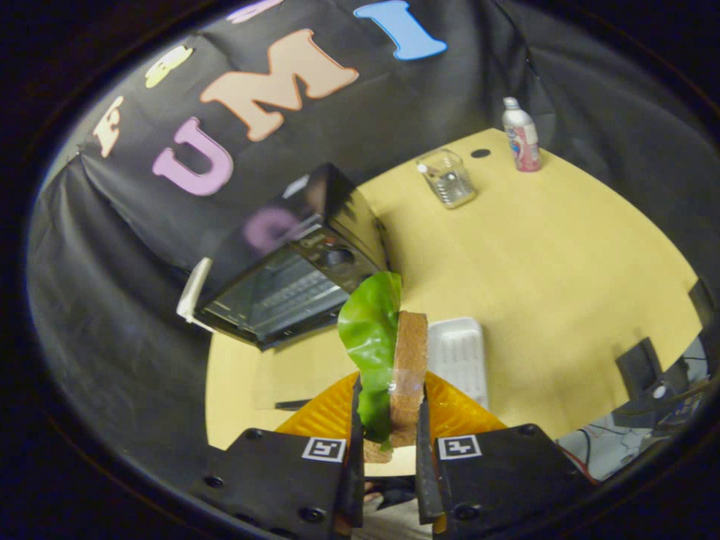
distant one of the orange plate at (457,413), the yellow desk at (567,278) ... the yellow desk
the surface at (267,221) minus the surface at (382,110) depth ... -162mm
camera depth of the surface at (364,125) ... 593mm
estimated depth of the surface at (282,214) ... 369mm
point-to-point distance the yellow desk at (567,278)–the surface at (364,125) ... 661mm
